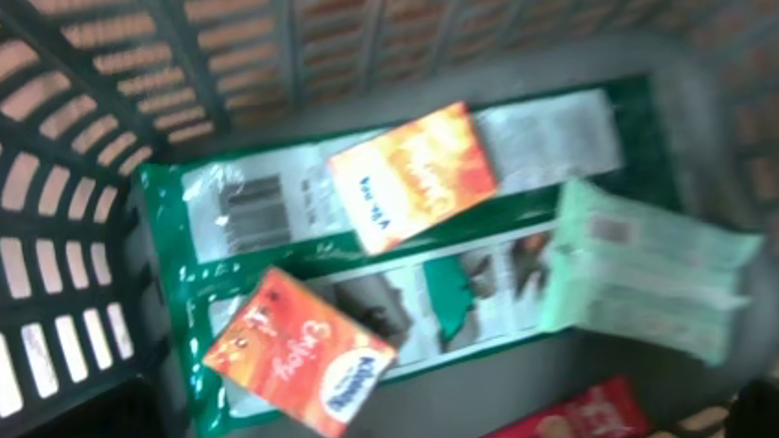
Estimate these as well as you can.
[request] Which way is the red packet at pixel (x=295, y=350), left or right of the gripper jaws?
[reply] left
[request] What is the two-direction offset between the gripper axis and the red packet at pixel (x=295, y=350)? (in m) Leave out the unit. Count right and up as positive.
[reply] -0.067, -0.111
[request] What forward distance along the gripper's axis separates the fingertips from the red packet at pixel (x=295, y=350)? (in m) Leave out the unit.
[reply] 0.147
